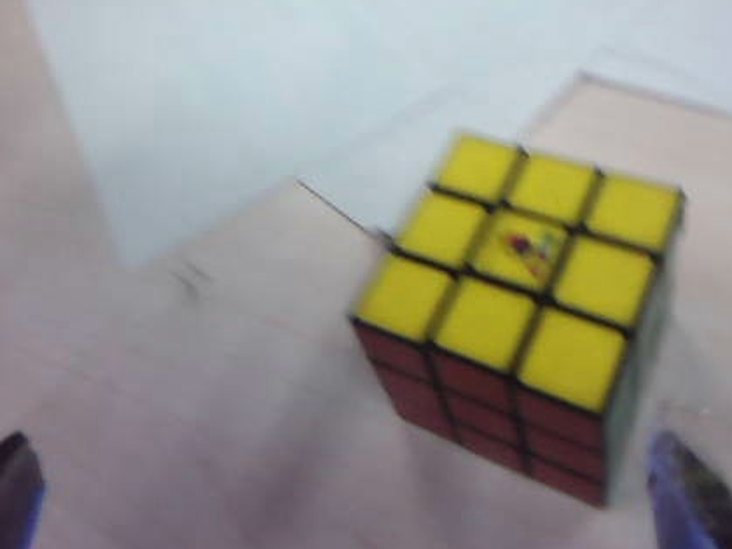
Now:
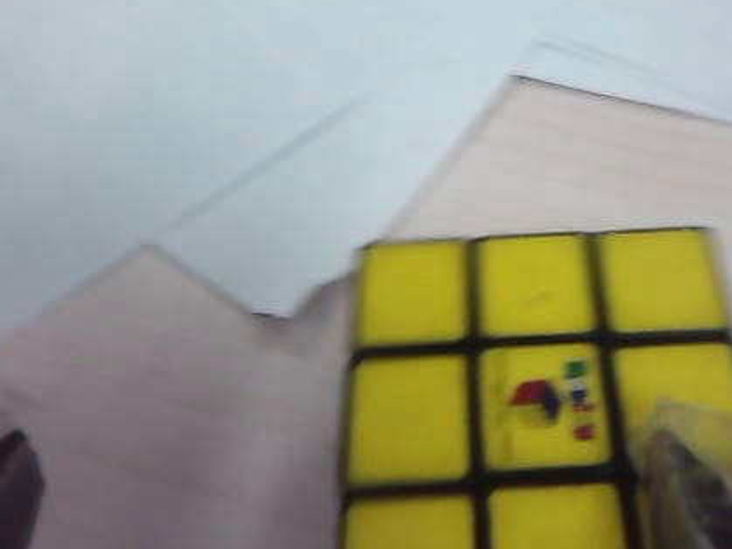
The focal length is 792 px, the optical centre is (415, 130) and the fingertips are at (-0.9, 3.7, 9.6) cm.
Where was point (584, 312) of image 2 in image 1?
[572, 211]
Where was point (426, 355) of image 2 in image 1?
[467, 201]
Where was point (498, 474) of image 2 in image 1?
[475, 272]
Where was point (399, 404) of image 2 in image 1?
[439, 220]
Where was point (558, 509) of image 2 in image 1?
[498, 301]
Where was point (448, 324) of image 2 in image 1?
[489, 190]
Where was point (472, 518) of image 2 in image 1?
[448, 287]
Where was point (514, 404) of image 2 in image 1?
[503, 242]
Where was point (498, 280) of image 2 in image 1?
[531, 179]
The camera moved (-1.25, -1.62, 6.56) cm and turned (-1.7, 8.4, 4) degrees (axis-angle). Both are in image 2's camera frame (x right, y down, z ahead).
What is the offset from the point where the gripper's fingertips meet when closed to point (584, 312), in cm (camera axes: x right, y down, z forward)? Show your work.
Match in image 1: (572, 211)
Lens distortion: small
With the camera's turn undone = (572, 211) rotated by (1.7, -8.4, -4) degrees = (458, 179)
Parallax in y = 179 - 312 = -133 px
Pixels from centre = 179 - 130 = 49 px
Depth = (focal length * move down - pixels from centre * move ahead) / parallax = (792 * (-1.62) - 49 * 6.56) / (-133) = (-1283.04 - 321.44) / (-133) = -1604.48 / (-133) = 12.1 cm
Right of the camera = (x - centre x) * depth / focal length = (584 - 415) * 12.1 / 792 = 2.6 cm
Down from the camera = (y - centre y) * depth / focal length = (312 - 130) * 12.1 / 792 = 2.8 cm
Offset = (right, down, depth) - fingertips = (2.6, 2.8, 12.1) - (-0.9, 3.7, 9.6) = (3.5, -0.9, 2.5) cm
Would closing now pinch that exact spot? no
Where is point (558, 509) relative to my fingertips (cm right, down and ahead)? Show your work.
Match in image 1: (498, 301)
Lens distortion: small
With the camera's turn undone = (498, 301) rotated by (1.7, -8.4, -4) degrees = (392, 274)
Parallax in y = 274 - 509 = -235 px
Pixels from centre = 274 - 130 = 144 px
Depth = (focal length * move down - pixels from centre * move ahead) / parallax = (792 * (-1.62) - 144 * 6.56) / (-235) = (-1283.04 - 944.64) / (-235) = -2227.68 / (-235) = 9.5 cm
Right of the camera = (x - centre x) * depth / focal length = (558 - 415) * 9.5 / 792 = 1.7 cm
Down from the camera = (y - centre y) * depth / focal length = (509 - 130) * 9.5 / 792 = 4.5 cm
Offset = (right, down, depth) - fingertips = (1.7, 4.5, 9.5) - (-0.9, 3.7, 9.6) = (2.6, 0.8, -0.1) cm
Would closing now pinch that exact spot? maybe
